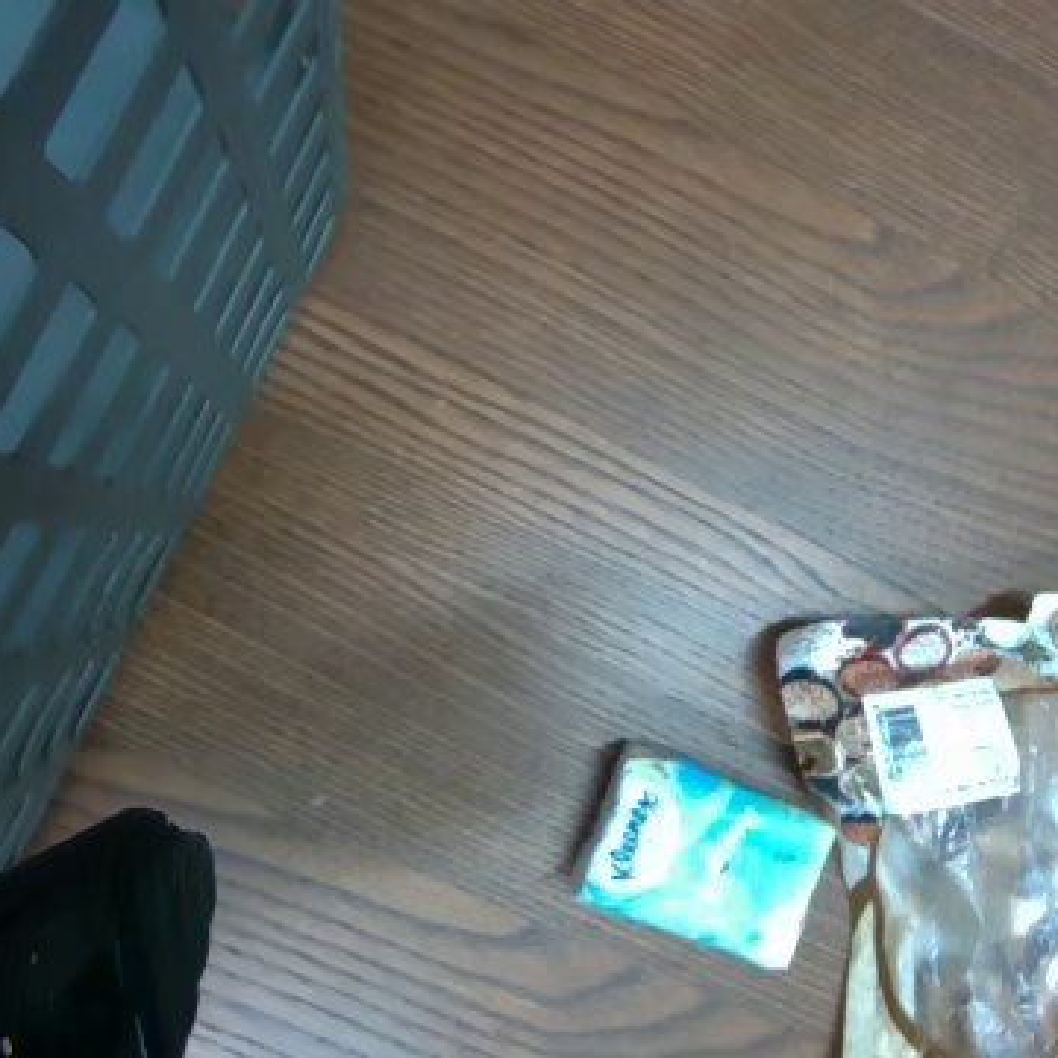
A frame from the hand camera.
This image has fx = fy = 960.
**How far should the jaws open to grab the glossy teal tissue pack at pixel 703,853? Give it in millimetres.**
51 millimetres.

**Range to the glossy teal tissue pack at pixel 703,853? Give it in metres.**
0.309 metres.

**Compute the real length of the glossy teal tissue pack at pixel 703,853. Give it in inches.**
2.9 inches.

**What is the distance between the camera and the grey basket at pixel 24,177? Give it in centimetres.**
12.5 centimetres.

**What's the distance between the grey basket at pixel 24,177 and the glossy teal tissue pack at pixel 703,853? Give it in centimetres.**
25.9 centimetres.

